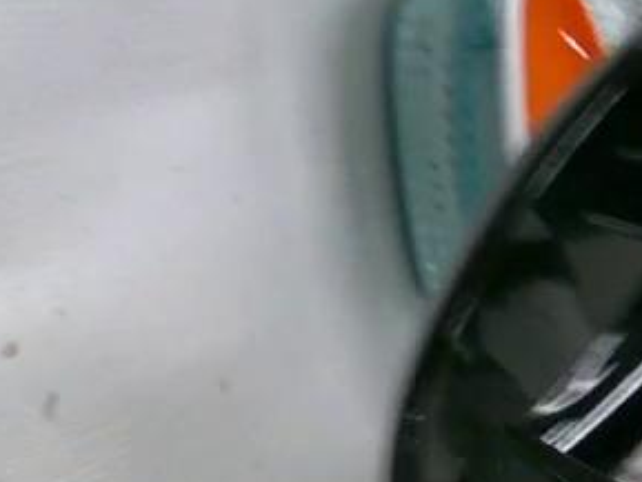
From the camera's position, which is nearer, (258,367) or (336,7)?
(258,367)

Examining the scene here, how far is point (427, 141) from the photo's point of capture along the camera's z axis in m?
0.444

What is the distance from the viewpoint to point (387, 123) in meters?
0.481

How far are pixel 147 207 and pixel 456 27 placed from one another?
0.167 meters

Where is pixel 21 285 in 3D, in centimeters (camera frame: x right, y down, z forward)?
(-10.9, 1.6, 30.7)

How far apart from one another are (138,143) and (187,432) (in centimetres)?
12.4

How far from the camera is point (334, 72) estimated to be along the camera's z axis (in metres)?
0.447

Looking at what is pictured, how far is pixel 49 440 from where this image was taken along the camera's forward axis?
1.028 feet

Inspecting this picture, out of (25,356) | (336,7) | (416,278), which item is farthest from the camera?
(416,278)

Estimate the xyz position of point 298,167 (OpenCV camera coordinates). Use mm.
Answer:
(-12, -34, 426)

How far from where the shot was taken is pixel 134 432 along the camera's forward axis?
34.4 centimetres

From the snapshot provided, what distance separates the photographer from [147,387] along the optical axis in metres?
0.350

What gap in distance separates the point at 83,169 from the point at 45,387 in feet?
0.275

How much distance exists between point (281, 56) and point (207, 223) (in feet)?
0.301

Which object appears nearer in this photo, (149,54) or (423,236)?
(149,54)

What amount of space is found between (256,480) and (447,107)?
7.79 inches

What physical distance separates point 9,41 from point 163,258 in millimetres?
103

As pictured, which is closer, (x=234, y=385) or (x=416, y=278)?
(x=234, y=385)

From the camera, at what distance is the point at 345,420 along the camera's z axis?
0.452 meters

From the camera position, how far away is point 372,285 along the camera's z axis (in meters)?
0.470

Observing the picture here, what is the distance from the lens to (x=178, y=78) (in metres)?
0.368

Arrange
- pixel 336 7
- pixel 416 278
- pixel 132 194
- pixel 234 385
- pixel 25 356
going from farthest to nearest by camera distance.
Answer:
pixel 416 278
pixel 336 7
pixel 234 385
pixel 132 194
pixel 25 356

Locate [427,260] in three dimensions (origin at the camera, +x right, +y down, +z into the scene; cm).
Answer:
(5.5, 1.2, 46.8)
